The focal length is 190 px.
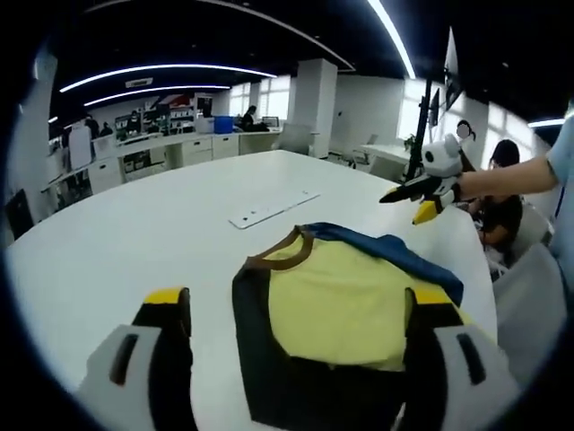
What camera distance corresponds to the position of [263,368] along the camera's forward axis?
0.149m

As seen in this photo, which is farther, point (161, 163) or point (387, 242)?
point (161, 163)

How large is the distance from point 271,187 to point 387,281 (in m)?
0.451

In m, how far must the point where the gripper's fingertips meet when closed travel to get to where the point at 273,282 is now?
0.155

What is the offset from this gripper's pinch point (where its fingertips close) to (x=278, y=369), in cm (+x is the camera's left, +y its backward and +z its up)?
(1.5, -2.5, -11.7)

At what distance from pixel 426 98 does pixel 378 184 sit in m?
0.626

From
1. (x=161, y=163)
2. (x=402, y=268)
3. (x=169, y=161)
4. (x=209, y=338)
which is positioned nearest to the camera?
(x=209, y=338)

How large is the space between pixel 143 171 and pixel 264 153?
394.5 centimetres

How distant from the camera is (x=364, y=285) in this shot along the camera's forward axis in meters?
0.267

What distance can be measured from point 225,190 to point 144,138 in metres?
4.973

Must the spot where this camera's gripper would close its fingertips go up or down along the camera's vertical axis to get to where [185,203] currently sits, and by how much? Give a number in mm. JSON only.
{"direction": "up", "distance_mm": 75}

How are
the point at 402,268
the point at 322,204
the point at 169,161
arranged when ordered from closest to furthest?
1. the point at 402,268
2. the point at 322,204
3. the point at 169,161

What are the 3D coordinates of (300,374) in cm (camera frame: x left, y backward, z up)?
(-0.5, -14.6, -17.3)

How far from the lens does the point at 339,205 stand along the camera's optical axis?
0.532 meters

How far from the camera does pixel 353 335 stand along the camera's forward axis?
0.185 m

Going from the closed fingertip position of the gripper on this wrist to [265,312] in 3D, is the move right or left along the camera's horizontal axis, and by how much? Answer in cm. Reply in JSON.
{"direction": "left", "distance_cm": 3.7}

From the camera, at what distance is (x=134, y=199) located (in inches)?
17.95

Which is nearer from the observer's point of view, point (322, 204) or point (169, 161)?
point (322, 204)

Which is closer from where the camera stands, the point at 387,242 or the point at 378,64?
the point at 387,242

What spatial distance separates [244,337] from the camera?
0.183 metres

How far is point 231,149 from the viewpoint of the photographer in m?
2.278

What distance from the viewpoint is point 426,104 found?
0.723 metres

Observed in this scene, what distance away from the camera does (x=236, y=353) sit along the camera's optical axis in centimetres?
16.5

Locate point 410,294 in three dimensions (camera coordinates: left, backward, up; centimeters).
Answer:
(-6.6, -8.7, -4.7)

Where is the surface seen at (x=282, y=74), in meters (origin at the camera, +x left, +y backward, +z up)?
(0.376, -4.645, 4.162)

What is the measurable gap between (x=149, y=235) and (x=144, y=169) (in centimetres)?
446.9

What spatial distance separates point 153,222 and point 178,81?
654.8 cm
